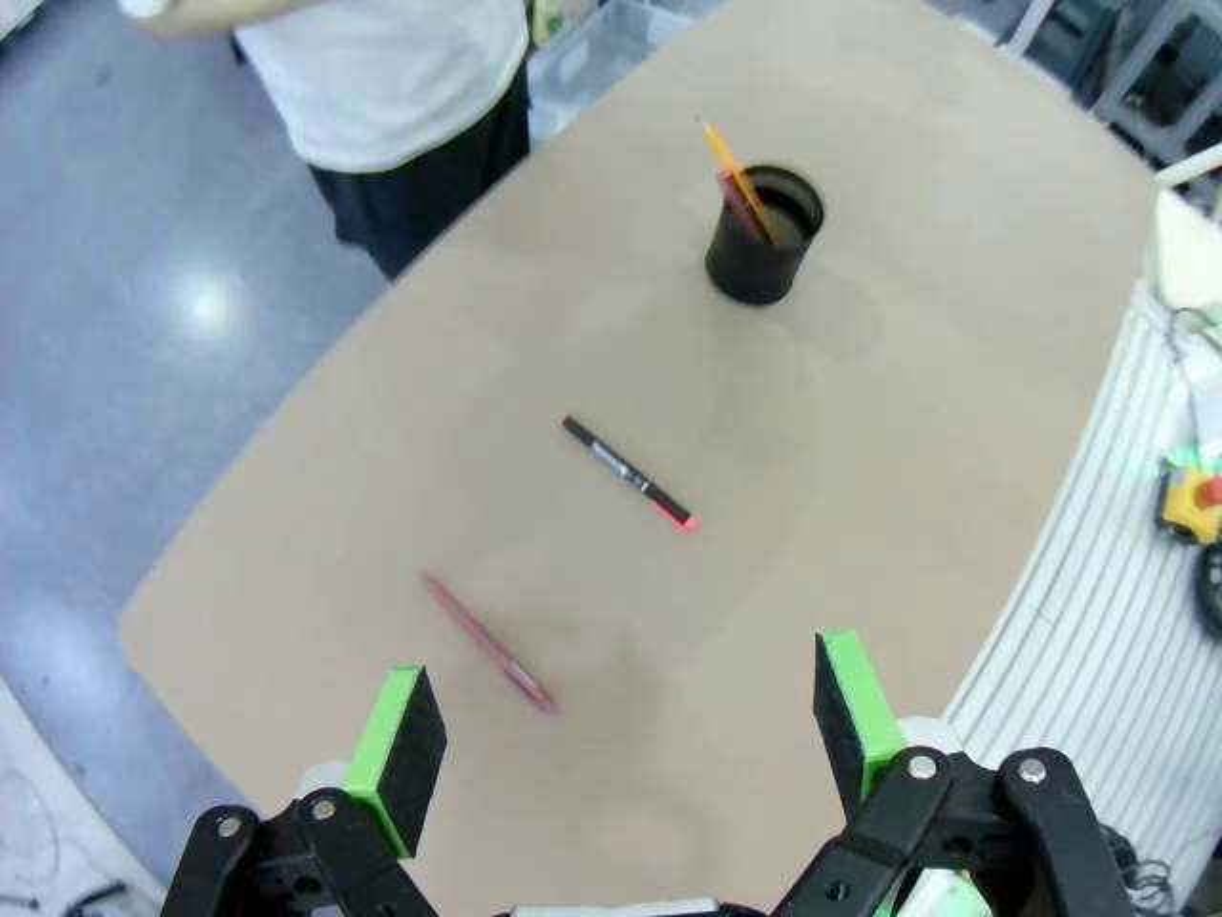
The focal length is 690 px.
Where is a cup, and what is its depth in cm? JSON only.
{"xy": [753, 268], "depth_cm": 54.2}
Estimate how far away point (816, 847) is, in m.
0.479
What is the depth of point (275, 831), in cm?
9.2
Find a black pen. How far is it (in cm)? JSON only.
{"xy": [621, 467], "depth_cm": 54.4}
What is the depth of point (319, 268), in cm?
164.4
